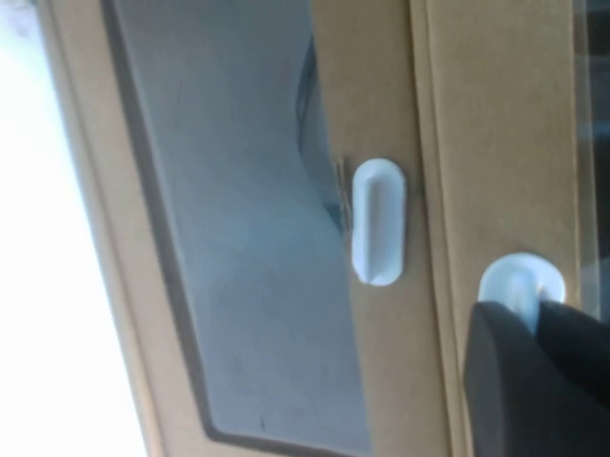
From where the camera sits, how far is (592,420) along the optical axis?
0.068 meters

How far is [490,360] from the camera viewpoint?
0.096 meters

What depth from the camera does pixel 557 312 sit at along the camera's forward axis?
107 millimetres

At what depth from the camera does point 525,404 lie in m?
0.073

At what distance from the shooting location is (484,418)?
0.101 metres

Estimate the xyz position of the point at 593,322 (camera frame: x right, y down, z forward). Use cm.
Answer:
(5.2, 1.5, 10.2)

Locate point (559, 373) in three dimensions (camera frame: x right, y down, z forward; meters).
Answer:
(0.037, 0.020, 0.083)

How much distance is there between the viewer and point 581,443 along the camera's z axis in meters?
0.062

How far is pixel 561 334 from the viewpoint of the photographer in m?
0.102

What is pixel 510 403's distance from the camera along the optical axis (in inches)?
2.92

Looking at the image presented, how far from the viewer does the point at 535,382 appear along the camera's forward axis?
80mm
